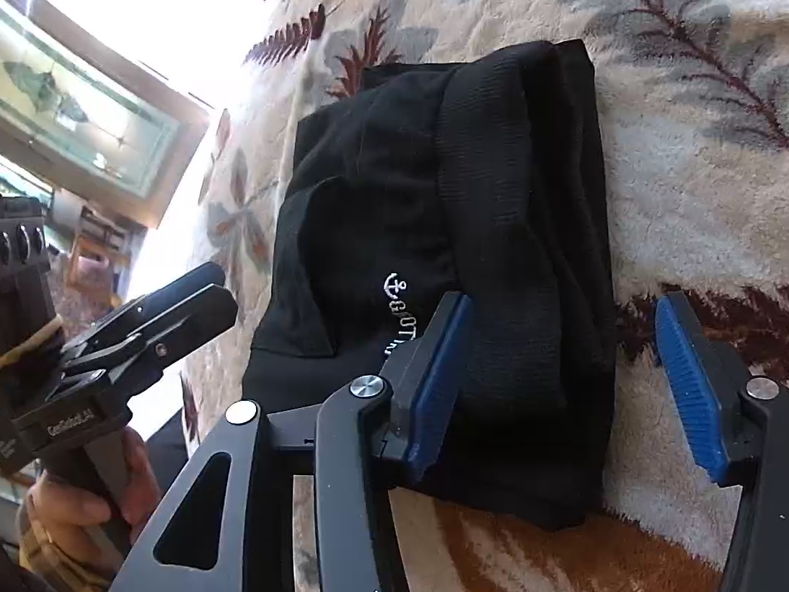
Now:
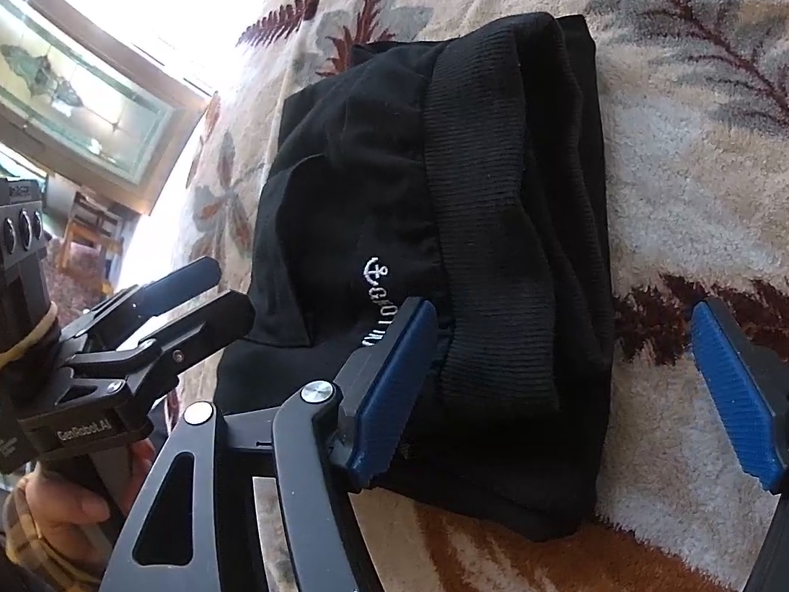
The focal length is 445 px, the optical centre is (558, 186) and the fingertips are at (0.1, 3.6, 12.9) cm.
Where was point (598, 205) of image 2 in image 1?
[600, 220]
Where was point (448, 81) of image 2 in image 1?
[458, 108]
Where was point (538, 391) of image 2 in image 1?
[545, 392]
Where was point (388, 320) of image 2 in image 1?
[408, 330]
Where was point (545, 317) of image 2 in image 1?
[551, 323]
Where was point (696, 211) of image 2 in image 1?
[690, 223]
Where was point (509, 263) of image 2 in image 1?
[518, 275]
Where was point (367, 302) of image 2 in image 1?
[387, 315]
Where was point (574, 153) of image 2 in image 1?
[576, 172]
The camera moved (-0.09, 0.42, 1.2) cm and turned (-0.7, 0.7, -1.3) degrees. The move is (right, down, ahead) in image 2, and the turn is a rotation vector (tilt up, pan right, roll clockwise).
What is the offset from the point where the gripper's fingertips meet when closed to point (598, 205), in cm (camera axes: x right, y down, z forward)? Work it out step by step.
Match in image 1: (600, 220)
Lens distortion: small
Corrected for the turn = (600, 220) rotated by (0.7, -0.7, 1.3) degrees = (594, 215)
Parallax in y = 215 - 205 = 10 px
Pixels from centre = 215 - 186 = 29 px
Depth = (focal length * move down - pixels from centre * move ahead) / parallax = (445 * 0.42 - 29 * 1.2) / 10 = (186.9 - 34.8) / 10 = 152.1 / 10 = 15.2 cm
Right of the camera = (x - centre x) * depth / focal length = (598 - 558) * 15.2 / 445 = 1.4 cm
Down from the camera = (y - centre y) * depth / focal length = (205 - 186) * 15.2 / 445 = 0.6 cm
From the fingertips = (right, down, depth) - fingertips = (1.4, 0.6, 15.2) - (0.1, 3.6, 12.9) = (1.3, -3.0, 2.3) cm
Between the fingers? no
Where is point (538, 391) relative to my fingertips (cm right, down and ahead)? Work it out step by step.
Match in image 1: (545, 392)
Lens distortion: too large to triangulate
Depth by eye ≈ 11.2 cm
Right of the camera ≈ -0.5 cm
Down from the camera ≈ 5.6 cm
From the fingertips = (right, down, depth) - fingertips = (-0.5, 5.6, 11.2) - (0.1, 3.6, 12.9) = (-0.6, 2.0, -1.7) cm
Between the fingers? maybe
